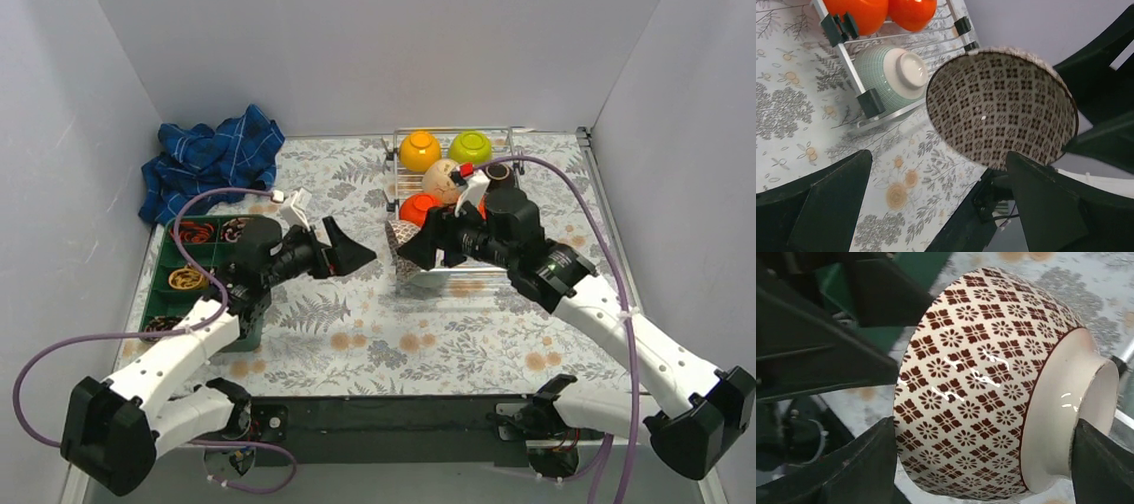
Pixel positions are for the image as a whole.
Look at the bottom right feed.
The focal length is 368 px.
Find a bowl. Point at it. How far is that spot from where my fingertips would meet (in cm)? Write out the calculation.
Where the fingertips would meet: at (986, 427), depth ≈ 14.9 cm
Bowl: at (989, 385), depth ≈ 12.9 cm
Ahead = object depth − fingertip depth = 12.9 − 14.9 = -2.0 cm
Right of the fingertips ≈ 0.1 cm
Down from the fingertips ≈ -1.7 cm
Distance = √(ahead² + right² + down²) = √((-2.0)² + 0.1² + (-1.7)²) = 2.6 cm
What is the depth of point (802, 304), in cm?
17.3
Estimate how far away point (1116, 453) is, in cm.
10.3
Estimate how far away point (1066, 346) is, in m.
0.139
